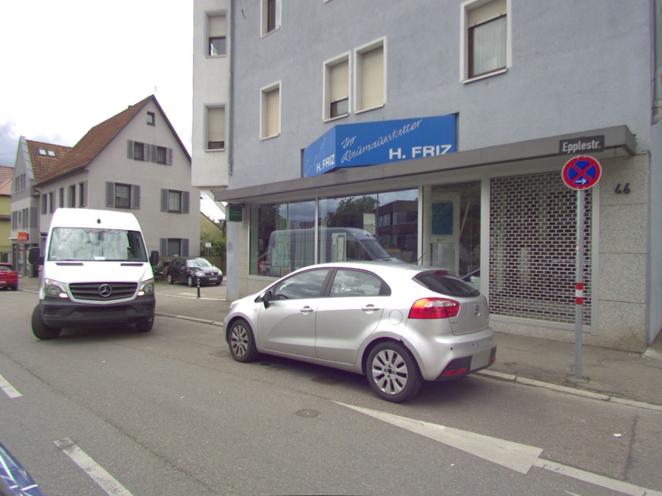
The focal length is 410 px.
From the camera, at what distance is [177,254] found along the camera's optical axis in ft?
90.1

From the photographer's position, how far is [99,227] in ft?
28.1

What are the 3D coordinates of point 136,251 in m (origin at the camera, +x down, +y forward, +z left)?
(0.08, 9.57, 4.56)

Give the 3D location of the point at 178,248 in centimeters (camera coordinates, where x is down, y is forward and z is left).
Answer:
(3, 2758, 1029)

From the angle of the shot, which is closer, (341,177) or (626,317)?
(626,317)

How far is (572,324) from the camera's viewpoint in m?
6.83

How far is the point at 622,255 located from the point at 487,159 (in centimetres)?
247

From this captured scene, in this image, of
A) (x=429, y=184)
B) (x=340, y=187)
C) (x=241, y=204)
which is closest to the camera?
(x=429, y=184)

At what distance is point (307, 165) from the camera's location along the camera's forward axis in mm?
11013

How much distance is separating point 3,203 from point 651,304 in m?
56.0

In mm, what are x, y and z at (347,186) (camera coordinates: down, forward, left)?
(-1354, 9395, -366)

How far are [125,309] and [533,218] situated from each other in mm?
7478

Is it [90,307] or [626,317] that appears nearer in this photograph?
[626,317]

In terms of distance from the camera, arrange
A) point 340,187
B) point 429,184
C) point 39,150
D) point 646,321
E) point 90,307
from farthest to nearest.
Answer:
point 39,150
point 340,187
point 429,184
point 90,307
point 646,321

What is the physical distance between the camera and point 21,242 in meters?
33.0

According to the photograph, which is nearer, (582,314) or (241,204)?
(582,314)

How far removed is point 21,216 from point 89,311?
36.1 metres

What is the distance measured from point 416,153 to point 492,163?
1832 millimetres

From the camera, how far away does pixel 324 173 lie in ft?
31.5

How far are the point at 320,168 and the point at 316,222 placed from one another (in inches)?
60.8

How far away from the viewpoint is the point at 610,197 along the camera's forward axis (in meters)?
8.01

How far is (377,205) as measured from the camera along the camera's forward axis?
561 inches

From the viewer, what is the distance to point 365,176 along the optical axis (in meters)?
8.59
